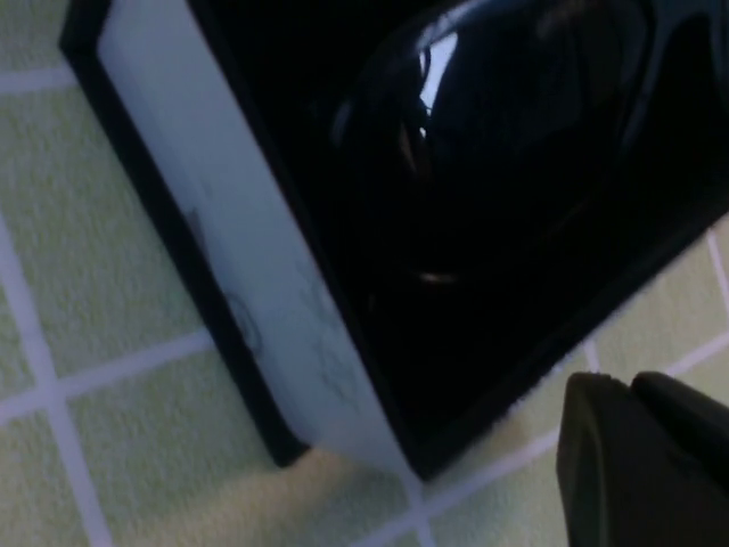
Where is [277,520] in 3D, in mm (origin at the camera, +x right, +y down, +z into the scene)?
(-13, 38, 111)

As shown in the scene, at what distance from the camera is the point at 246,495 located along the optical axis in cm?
10.8

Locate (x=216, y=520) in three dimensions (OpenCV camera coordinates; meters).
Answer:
(-0.022, 0.036, 0.106)

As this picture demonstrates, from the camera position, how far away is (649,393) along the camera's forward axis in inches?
4.03

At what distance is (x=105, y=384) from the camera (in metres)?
0.101

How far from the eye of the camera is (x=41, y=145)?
100 millimetres

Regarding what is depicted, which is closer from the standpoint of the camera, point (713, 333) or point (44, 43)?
point (44, 43)

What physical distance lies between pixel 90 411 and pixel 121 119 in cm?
4.3

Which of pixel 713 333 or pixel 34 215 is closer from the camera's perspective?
pixel 34 215

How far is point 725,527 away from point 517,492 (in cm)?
6.5

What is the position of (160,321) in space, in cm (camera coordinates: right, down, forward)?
(-3.0, 0.6, 10.5)

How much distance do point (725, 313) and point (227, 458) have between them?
122 mm

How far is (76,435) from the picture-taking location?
0.099 metres

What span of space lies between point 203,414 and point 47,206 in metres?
0.038

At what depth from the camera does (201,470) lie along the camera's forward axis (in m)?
0.105

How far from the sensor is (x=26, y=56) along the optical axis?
0.100 meters

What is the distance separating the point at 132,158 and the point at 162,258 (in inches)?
0.61

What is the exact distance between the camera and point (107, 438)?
10.1 cm

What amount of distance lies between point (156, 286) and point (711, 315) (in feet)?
0.413

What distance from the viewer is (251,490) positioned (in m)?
0.108

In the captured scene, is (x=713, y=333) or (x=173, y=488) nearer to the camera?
(x=173, y=488)
